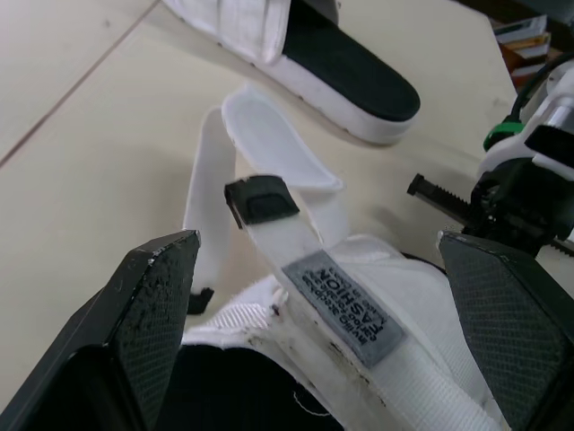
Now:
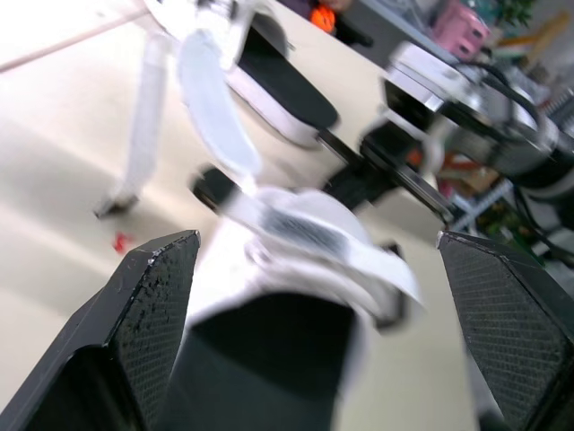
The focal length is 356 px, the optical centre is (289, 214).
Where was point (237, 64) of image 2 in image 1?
[281, 52]
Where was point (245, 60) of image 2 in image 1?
[290, 44]
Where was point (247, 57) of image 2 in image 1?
[291, 37]
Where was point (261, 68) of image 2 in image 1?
[312, 50]
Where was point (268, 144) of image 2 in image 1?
[335, 150]
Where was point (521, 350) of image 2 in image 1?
on the gripper
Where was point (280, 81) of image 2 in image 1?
[338, 62]
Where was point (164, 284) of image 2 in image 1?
on the gripper
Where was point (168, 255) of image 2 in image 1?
on the gripper
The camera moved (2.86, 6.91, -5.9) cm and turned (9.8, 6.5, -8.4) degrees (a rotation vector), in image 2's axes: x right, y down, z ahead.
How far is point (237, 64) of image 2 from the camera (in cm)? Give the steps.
In image 1: (281, 52)
Lens distortion: small
With the camera's turn undone = (281, 52) rotated by (-9.8, -6.5, 8.4) degrees = (260, 118)
Disparity in y = 118 − 64 = 54 px
Pixels from centre = 118 − 214 = -96 px
Depth = (focal length × move down − pixels from centre × move ahead) / disparity = (356 × 6.91 − (-96) × (-5.9)) / 54 = (2459.96 − 566.4) / 54 = 1893.56 / 54 = 35.1 cm
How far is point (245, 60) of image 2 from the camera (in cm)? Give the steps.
In image 1: (290, 44)
Lens distortion: small
With the camera's turn undone = (290, 44) rotated by (-9.8, -6.5, 8.4) degrees = (270, 112)
Disparity in y = 112 − 60 = 52 px
Pixels from centre = 112 − 214 = -102 px
Depth = (focal length × move down − pixels from centre × move ahead) / disparity = (356 × 6.91 − (-102) × (-5.9)) / 52 = (2459.96 − 601.8) / 52 = 1858.16 / 52 = 35.7 cm
